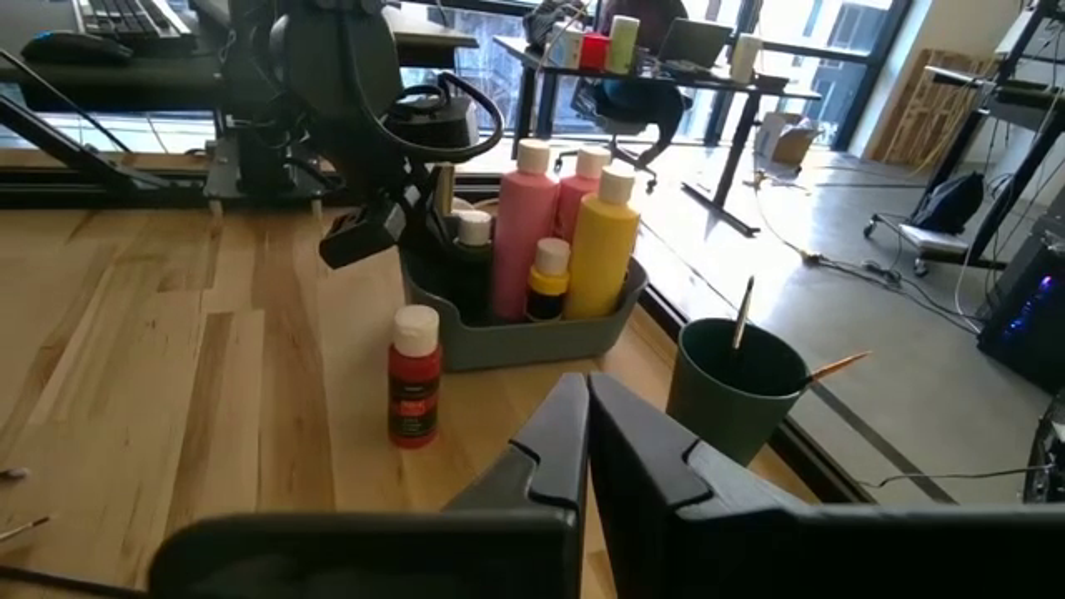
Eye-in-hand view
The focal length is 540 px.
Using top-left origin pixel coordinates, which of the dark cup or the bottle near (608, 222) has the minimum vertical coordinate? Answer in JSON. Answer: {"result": "the bottle"}
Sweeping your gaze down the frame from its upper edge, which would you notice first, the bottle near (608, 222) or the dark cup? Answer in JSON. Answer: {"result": "the bottle"}
